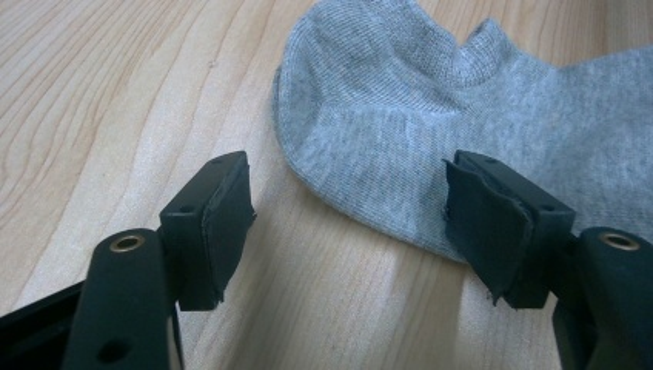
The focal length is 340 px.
**Question:** what depth is the surface at column 465, row 270 at
Use m.
**Answer:** 0.099m

**Question:** What is the distance between the camera and the sock seen at column 431, row 116, in m?
**Answer:** 0.108m

**Question:** Camera distance of the surface at column 488, row 347, in m?
**Answer:** 0.090m

**Question:** Compute the depth difference, the surface at column 425, row 265 minus the surface at column 504, row 225. Use m.
**Answer:** 0.031m

**Question:** Given 0.06m, is the surface at column 348, row 62 nearer the camera than that?
**Answer:** No

**Question:** From the camera's point of view, is the surface at column 438, row 281 more than 0.24m away?
**Answer:** No

**Question:** dist the surface at column 465, row 270 to the sock seen at column 431, row 116, in m?
**Answer:** 0.049m

